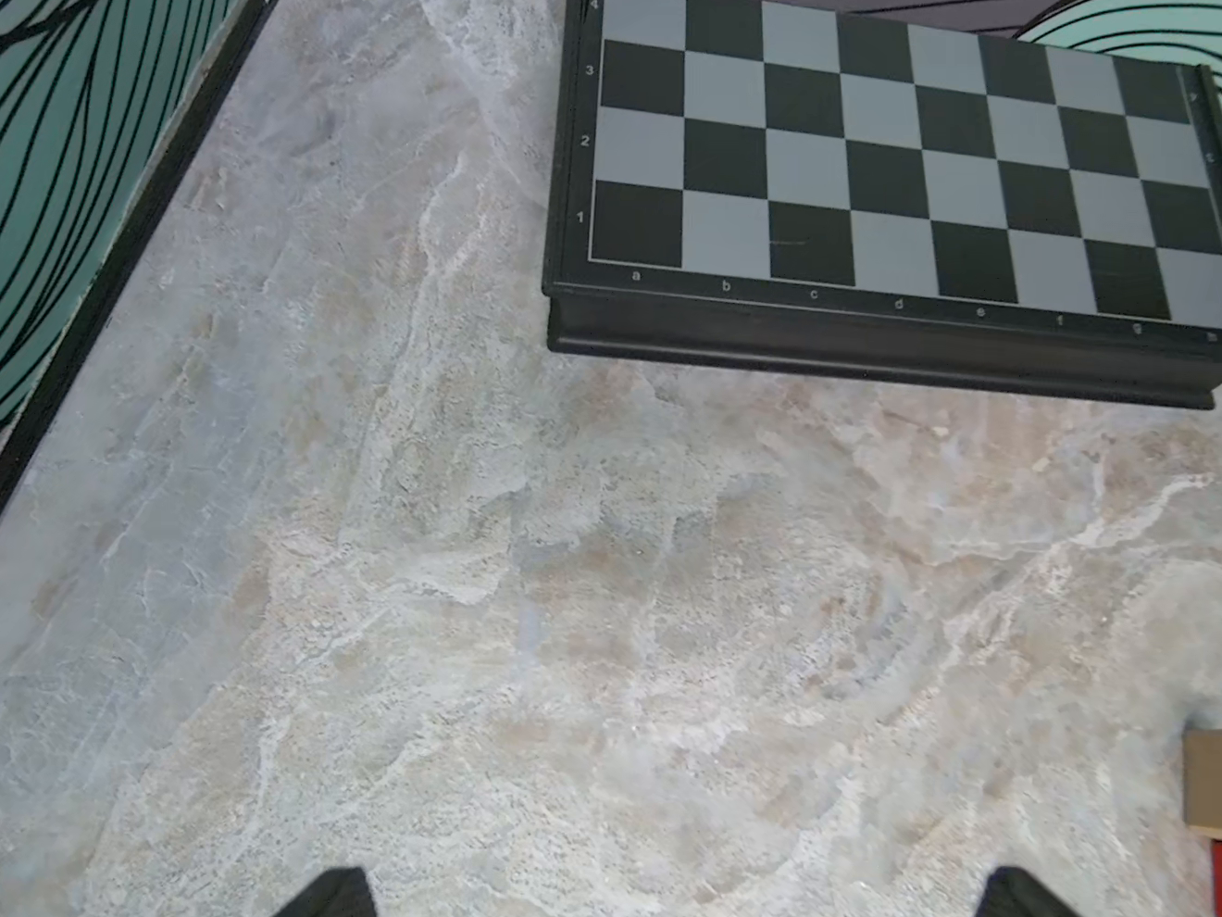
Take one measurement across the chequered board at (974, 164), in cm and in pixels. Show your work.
Actual size ≈ 31.8 cm
Opposite edges: (597, 118), (1213, 194)
Size in pixels = √((1213 − 597)² + (194 − 118)²) = 621 px
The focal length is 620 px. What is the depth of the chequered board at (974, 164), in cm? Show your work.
Distance = focal length × actual size / size in pixels = 620 × 31.8 / 621 = 31.7 cm
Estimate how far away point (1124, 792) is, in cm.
27.5
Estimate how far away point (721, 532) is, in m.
0.285
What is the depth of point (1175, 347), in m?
0.293
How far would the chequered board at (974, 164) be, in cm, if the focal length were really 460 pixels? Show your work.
Distance = focal length × actual size / size in pixels = 460 × 31.8 / 621 = 23.6 cm
